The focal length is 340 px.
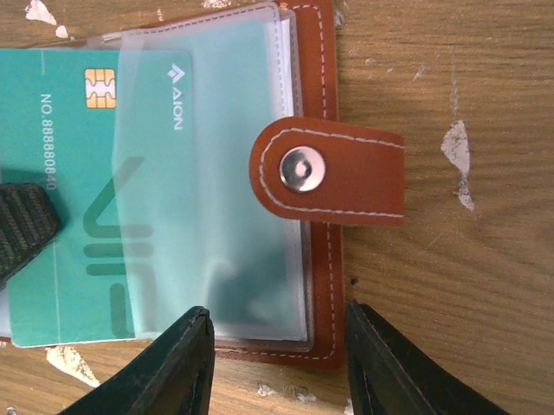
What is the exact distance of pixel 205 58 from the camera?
0.093 metres

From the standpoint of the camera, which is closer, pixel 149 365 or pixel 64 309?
pixel 149 365

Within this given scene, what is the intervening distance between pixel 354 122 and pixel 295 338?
0.206 ft

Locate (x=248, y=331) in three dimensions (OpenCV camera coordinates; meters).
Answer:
(-0.009, 0.036, 0.099)

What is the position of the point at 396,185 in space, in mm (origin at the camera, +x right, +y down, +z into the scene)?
(25, -5, 72)

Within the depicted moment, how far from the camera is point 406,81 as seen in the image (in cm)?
8.8

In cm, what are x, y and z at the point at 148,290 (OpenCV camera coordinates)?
(-3.8, 2.4, 10.0)

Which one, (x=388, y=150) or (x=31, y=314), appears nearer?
(x=388, y=150)

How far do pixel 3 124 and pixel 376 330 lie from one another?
0.114 m

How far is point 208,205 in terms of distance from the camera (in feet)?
0.313

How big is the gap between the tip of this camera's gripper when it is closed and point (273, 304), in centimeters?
0.6

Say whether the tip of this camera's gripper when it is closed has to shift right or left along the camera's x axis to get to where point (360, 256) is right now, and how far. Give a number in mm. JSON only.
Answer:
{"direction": "right", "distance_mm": 23}

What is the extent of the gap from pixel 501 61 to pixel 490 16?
1.1 cm

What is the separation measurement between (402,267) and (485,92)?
4.9cm

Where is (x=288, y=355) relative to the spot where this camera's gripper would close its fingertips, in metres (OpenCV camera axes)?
(0.003, 0.010, 0.003)

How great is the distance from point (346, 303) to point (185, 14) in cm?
9.9

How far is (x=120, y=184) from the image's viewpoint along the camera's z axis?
0.098 m

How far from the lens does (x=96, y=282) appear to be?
99 mm

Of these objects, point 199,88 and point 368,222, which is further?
point 199,88

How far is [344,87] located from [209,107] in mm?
38

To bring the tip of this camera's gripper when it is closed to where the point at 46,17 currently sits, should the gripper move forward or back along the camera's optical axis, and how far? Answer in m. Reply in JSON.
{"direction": "forward", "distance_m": 0.020}

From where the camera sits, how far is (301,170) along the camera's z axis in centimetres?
6.9

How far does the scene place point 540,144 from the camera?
81 mm

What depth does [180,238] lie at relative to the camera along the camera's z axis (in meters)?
0.097

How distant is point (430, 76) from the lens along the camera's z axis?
0.283ft
